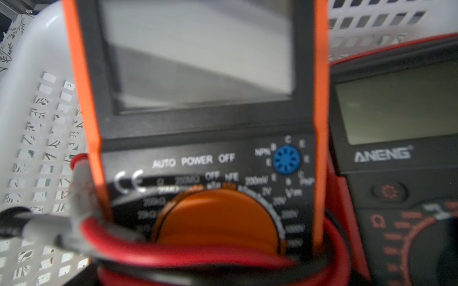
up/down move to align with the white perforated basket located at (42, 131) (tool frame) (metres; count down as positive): -0.03
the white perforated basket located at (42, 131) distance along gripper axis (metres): 0.07
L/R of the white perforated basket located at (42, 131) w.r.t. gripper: left
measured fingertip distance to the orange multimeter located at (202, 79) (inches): 3
